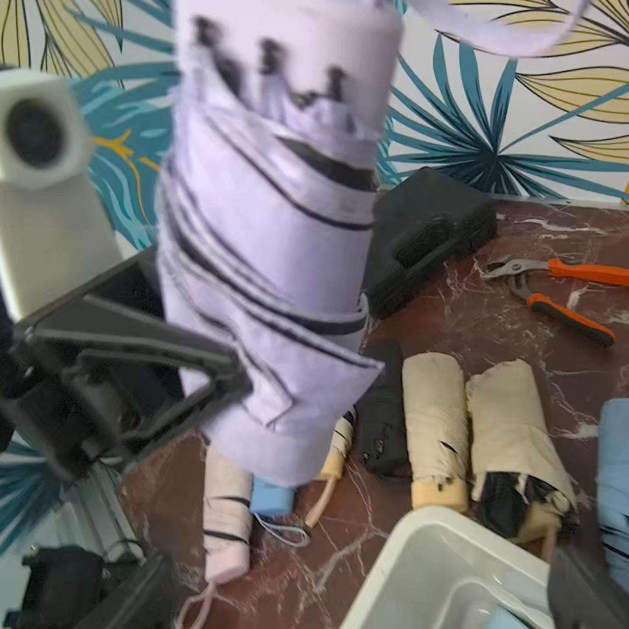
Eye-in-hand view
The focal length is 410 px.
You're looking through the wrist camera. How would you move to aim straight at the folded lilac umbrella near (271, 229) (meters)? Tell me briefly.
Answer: Correction is 0.024 m to the left and 0.065 m up.
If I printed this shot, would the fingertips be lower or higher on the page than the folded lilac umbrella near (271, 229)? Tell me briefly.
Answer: In the shot, the fingertips appear lower than the folded lilac umbrella near (271, 229).
